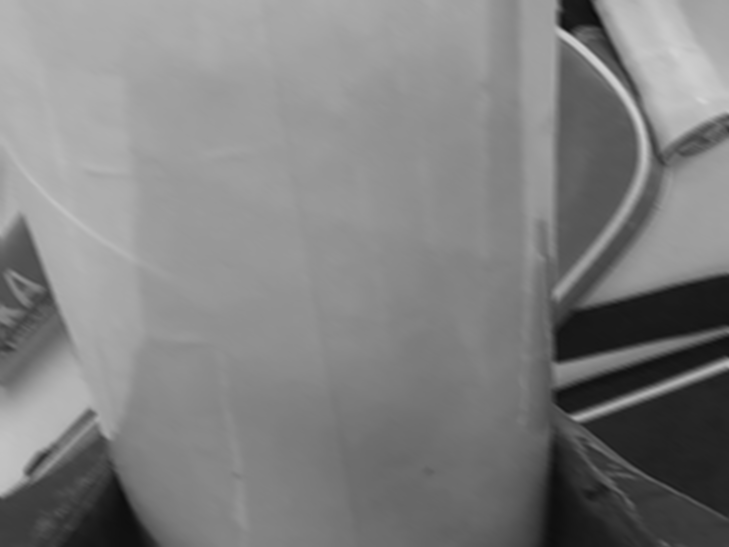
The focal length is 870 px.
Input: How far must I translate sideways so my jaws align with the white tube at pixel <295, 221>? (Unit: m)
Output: Left: 0.005 m
